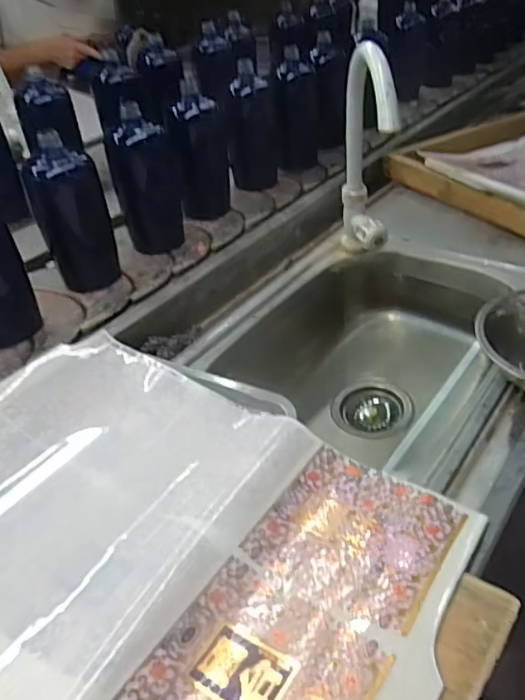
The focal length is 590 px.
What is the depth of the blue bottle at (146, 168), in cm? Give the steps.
Endpoints: (126, 100), (165, 253)
Actual span ≈ 21.7 cm
Span in pixels = √((165 − 126)² + (253 − 100)²) = 158 px
Distance = focal length × actual span / span in pixels = 590 × 21.7 / 158 = 81.0 cm
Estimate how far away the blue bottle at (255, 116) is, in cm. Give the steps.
Endpoints: (245, 57), (255, 191)
Actual span ≈ 21.9 cm
Span in pixels = √((255 − 245)² + (191 − 57)²) = 134 px
Distance = focal length × actual span / span in pixels = 590 × 21.9 / 134 = 96.4 cm
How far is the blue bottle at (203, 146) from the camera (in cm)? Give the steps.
Endpoints: (187, 73), (214, 220)
Actual span ≈ 22.2 cm
Span in pixels = √((214 − 187)² + (220 − 73)²) = 149 px
Distance = focal length × actual span / span in pixels = 590 × 22.2 / 149 = 87.9 cm
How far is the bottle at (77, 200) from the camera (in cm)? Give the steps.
Endpoints: (46, 128), (98, 291)
Actual span ≈ 21.4 cm
Span in pixels = √((98 − 46)² + (291 − 128)²) = 171 px
Distance = focal length × actual span / span in pixels = 590 × 21.4 / 171 = 73.8 cm
